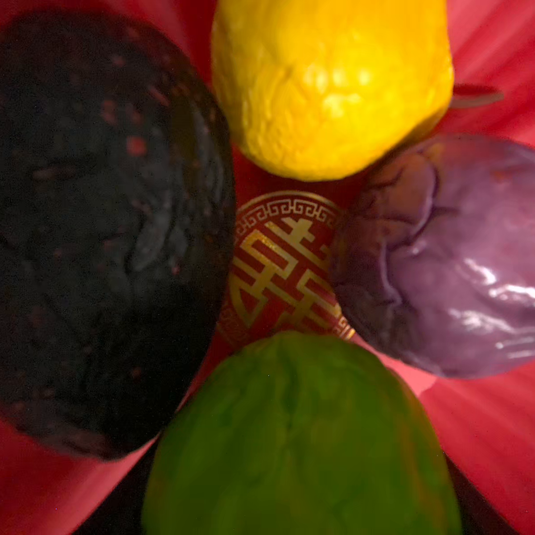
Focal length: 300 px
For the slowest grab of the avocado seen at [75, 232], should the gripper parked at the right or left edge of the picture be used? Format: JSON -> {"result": "right"}
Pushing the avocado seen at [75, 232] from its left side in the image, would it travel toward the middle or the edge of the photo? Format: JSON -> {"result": "the middle"}
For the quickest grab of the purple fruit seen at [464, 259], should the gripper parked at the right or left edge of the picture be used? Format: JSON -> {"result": "right"}
